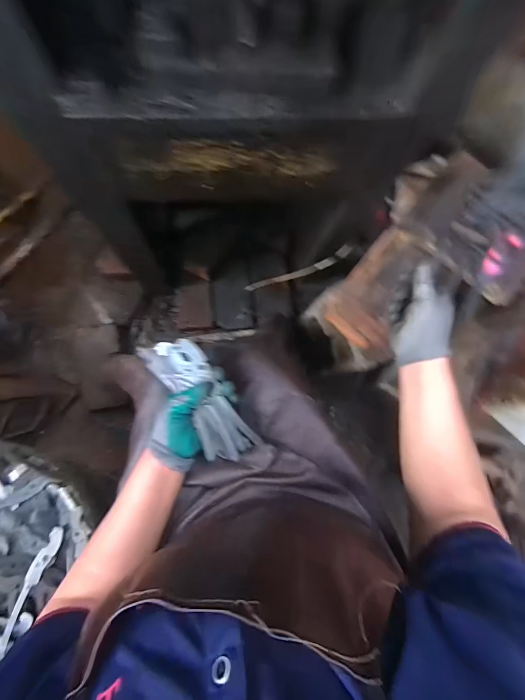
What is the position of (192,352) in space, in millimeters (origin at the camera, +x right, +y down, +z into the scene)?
(-93, 4, 396)

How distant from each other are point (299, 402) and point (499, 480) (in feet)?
2.816

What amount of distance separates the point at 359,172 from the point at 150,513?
90.7 centimetres

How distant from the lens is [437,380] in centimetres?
37.1

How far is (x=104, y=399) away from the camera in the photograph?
3.208 ft

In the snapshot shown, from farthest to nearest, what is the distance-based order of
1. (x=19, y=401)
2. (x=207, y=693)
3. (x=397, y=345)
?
(x=19, y=401) → (x=397, y=345) → (x=207, y=693)

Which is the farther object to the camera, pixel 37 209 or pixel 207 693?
pixel 37 209

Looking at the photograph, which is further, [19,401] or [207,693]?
[19,401]

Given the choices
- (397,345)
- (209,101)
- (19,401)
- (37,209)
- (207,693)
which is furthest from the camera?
(37,209)

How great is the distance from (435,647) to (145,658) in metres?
0.180

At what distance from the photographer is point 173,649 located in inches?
7.74

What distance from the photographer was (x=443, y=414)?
1.193ft

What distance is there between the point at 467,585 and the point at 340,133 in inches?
35.50

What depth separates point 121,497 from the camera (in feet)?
1.267

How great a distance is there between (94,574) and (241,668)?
9.51 inches

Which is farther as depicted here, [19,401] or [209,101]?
[19,401]

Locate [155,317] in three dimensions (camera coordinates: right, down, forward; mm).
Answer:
(-328, -101, 915)

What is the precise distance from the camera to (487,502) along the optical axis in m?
0.330

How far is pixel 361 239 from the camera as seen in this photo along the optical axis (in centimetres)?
90.0

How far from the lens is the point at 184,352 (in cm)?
39.8

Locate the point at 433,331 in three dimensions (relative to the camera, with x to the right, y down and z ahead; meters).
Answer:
(0.218, -0.024, 0.381)

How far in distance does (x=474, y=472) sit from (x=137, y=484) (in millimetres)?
410

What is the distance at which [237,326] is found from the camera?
948mm
